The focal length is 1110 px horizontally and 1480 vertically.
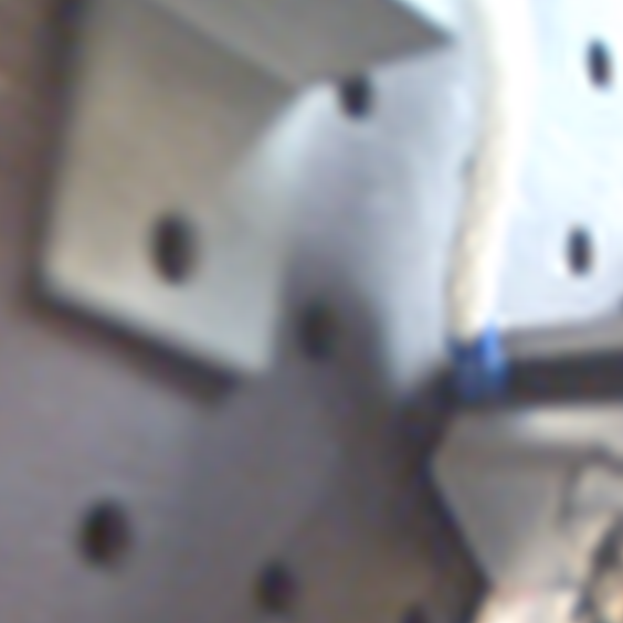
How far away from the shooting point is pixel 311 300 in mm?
139

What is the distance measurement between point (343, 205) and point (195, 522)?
37 mm

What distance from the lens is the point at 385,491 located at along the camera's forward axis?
146 millimetres

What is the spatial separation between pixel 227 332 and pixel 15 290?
0.025 m

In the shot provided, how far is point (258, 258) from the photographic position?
0.129 meters

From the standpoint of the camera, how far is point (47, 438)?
115mm

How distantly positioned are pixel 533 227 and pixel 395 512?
0.042m

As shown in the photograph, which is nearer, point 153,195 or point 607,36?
point 153,195

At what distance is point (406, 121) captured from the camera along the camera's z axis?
5.93 inches

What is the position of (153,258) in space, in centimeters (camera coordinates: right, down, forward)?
(-1.9, -0.5, 13.0)

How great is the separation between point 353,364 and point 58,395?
4.2 cm

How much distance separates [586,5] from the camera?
179 mm

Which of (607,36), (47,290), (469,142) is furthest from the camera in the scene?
(607,36)

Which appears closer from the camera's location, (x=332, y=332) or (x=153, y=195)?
(x=153, y=195)

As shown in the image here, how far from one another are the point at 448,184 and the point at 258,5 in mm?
46

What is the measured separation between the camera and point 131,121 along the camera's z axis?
119mm

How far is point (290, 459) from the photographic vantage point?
136 mm

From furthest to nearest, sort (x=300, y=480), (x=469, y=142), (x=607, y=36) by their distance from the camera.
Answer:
(x=607, y=36) > (x=469, y=142) > (x=300, y=480)

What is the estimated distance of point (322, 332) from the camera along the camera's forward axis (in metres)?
0.145

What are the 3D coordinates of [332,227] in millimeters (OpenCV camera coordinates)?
(3, -8, 141)

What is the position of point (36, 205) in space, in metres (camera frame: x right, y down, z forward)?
(-0.029, -0.009, 0.115)
